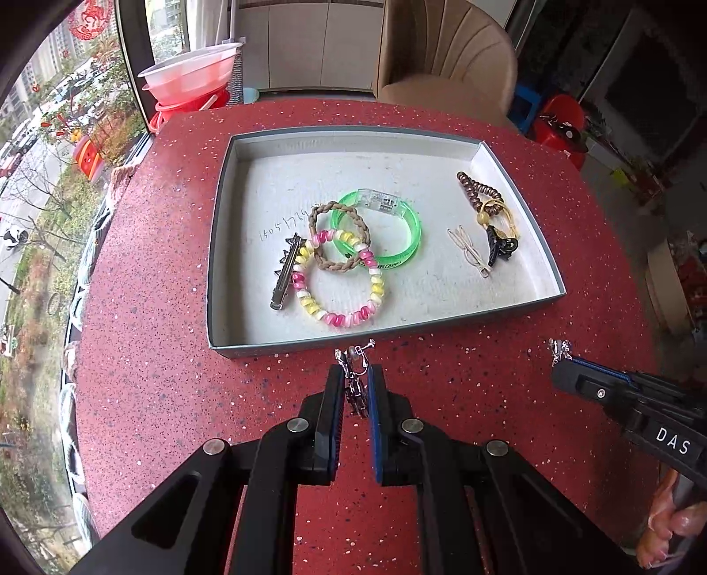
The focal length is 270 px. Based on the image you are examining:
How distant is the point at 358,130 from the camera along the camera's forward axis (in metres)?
0.25

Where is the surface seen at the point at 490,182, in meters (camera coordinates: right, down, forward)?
(0.160, -0.143, 0.276)

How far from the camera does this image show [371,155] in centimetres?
27.7

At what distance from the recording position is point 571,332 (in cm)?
23.5

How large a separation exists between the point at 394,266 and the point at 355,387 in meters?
0.12

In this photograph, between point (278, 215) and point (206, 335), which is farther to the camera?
point (278, 215)

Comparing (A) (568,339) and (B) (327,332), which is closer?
(B) (327,332)

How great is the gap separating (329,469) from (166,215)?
0.28 metres

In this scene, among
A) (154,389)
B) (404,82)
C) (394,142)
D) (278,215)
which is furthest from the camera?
(404,82)

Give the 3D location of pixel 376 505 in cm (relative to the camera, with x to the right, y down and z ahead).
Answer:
(1.4, 14.6, 15.6)

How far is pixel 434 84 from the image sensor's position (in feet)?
2.23

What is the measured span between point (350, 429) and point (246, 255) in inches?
6.21

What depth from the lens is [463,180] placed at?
26.8 cm

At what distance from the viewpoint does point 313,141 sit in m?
0.25

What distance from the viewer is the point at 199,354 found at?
179 mm

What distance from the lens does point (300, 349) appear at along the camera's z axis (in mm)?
186

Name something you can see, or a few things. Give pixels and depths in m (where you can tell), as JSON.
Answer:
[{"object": "green translucent bangle", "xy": [389, 230]}, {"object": "small silver clip-on earring", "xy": [356, 367]}, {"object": "tan chair", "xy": [446, 58]}, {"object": "metal hair clip", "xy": [285, 277], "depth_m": 0.198}, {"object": "braided brown band", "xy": [338, 237]}, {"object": "grey tray", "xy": [221, 248], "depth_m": 0.187}]

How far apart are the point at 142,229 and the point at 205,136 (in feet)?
0.52
